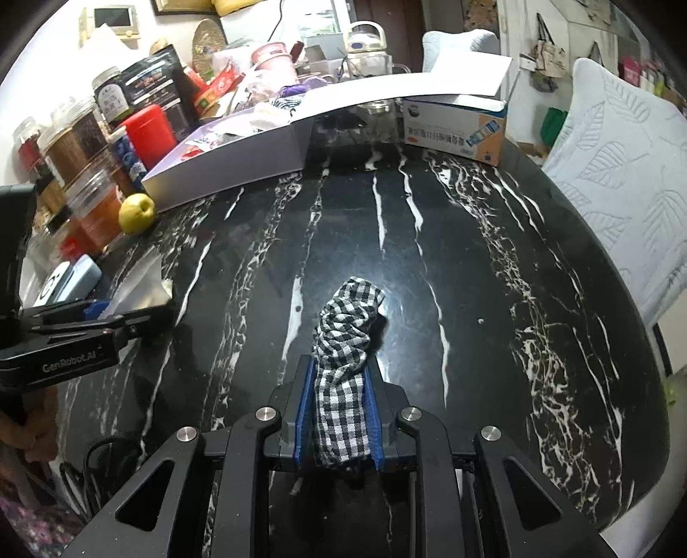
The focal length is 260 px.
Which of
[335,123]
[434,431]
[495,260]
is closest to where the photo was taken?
[434,431]

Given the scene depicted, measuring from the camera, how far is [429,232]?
0.181 metres

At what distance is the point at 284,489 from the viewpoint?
98 millimetres

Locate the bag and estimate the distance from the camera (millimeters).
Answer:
[138, 292], 142 millimeters

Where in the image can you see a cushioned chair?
(623, 172)

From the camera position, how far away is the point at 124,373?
15.2 centimetres

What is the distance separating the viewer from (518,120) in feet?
4.376

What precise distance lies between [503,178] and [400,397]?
0.247 metres

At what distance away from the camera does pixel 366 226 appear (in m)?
0.197

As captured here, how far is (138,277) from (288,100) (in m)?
0.337

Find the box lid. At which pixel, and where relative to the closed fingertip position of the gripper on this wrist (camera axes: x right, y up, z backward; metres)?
(408, 90), offset (0.076, 0.258, -0.091)

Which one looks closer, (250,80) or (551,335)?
(551,335)

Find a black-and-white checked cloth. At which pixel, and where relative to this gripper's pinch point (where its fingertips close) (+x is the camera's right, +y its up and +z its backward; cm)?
(344, 344), offset (0.2, 1.5, 1.9)

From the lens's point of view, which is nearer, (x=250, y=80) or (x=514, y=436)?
(x=514, y=436)

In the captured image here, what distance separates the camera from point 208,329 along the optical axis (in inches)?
6.44

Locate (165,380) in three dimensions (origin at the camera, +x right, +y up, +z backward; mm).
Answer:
(-117, -59, -144)

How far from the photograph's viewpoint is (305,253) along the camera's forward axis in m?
0.190

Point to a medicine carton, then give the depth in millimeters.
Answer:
[455, 129], 226 millimeters

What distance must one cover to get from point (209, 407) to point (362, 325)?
3.93 inches

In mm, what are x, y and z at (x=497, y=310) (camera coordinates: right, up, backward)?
(93, -11, -135)

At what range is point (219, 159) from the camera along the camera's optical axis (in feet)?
0.837

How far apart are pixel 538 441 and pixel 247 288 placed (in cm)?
20.3
